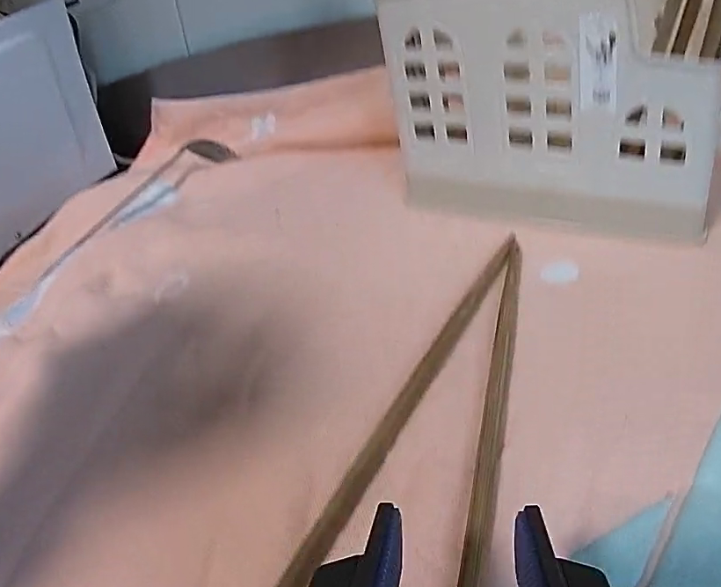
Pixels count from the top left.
**When you look at this picture and think about how far things are from the camera, which would you say is nearer, the point at 95,10 or the point at 652,124?**
The point at 652,124 is closer.

**The point at 490,316 vs the point at 178,41, which is nearer the lens?**
The point at 490,316, it seems.

**How far back from the lens is the point at 363,98?**
Depth: 45.8cm.

**Depth of the point at 658,347 from the viewer?**
Its depth is about 20.6cm.

**Estimate the distance from the camera to the point at 424,180.**
I'd say 34.0cm.

**What's the distance between the point at 490,316 and the point at 652,124?**
Estimated: 13.4cm.

